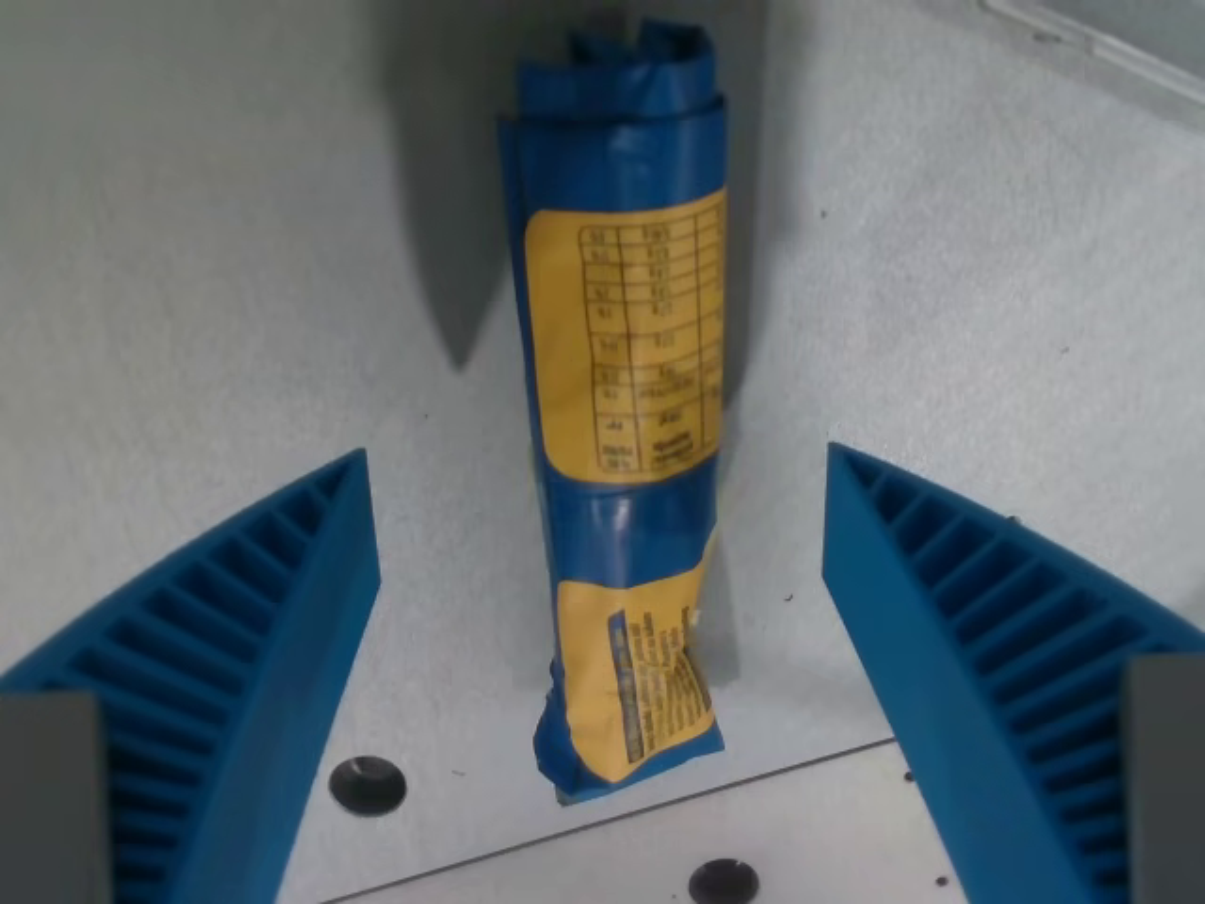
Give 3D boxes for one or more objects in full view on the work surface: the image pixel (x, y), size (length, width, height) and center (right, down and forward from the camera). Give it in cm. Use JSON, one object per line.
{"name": "blue plastic package", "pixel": [612, 159], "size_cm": [14.5, 3.7, 3.5], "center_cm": [0.4, -0.1, 21.6]}

